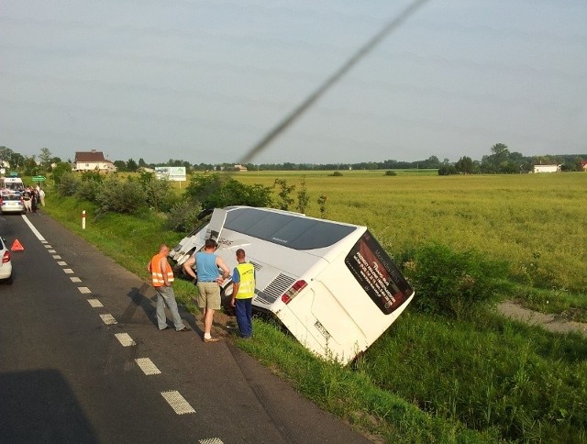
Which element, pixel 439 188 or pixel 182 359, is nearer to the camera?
pixel 182 359

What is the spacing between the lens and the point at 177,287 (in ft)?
41.9

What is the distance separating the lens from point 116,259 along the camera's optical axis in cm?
1752

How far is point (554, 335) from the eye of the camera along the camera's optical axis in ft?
35.3

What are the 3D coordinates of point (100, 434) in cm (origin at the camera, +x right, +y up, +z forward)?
(-170, -187, 528)

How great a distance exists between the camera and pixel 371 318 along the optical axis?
30.9ft

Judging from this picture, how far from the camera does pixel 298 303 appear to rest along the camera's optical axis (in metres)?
8.91

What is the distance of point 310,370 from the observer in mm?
6934

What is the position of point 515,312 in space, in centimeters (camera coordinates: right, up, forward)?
(468, -190, 1259)

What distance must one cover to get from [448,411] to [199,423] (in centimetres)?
343

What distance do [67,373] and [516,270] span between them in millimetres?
12723

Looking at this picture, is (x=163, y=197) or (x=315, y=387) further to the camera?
(x=163, y=197)

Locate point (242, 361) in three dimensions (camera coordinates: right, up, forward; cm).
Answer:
(-64, -176, 754)

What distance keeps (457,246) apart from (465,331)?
9497mm

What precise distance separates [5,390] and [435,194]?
48374 millimetres

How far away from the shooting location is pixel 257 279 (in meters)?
10.4

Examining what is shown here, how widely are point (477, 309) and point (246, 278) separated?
16.8 ft

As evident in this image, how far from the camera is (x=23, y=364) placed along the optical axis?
7312 mm

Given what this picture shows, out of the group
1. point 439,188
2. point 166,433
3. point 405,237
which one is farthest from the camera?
point 439,188

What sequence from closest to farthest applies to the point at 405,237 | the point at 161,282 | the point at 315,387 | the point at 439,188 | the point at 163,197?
the point at 315,387 < the point at 161,282 < the point at 405,237 < the point at 163,197 < the point at 439,188

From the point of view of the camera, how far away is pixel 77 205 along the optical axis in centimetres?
4309

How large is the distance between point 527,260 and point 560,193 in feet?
123

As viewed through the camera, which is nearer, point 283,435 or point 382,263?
point 283,435
